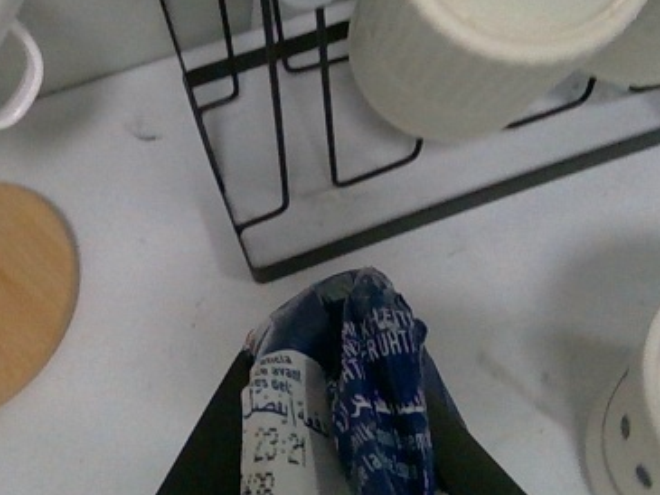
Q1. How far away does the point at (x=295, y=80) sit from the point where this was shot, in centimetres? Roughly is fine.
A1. 38 centimetres

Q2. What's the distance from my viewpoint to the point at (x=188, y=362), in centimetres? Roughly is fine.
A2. 31 centimetres

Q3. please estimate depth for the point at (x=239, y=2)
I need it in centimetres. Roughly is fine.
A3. 36 centimetres

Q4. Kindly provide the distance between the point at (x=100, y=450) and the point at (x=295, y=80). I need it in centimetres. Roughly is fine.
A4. 21 centimetres

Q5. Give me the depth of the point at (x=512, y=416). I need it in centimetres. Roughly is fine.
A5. 30 centimetres

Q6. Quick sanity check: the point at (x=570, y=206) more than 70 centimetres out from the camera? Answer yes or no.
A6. no

